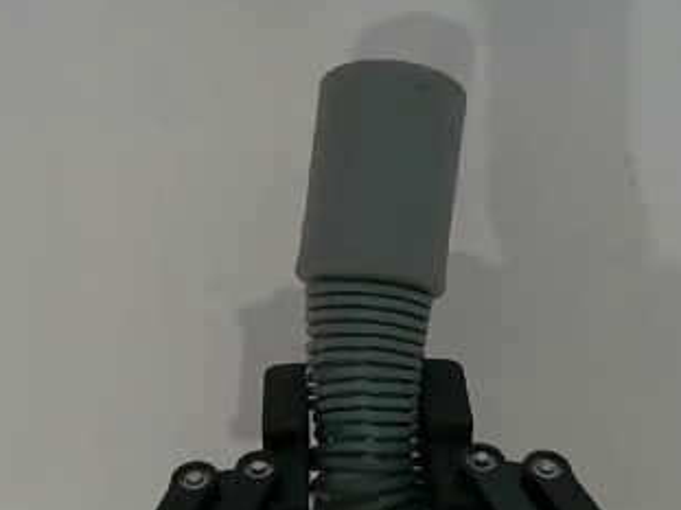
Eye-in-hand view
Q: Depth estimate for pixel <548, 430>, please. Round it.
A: 20 centimetres
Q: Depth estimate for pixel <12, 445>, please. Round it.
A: 21 centimetres
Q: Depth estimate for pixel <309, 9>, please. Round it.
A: 21 centimetres
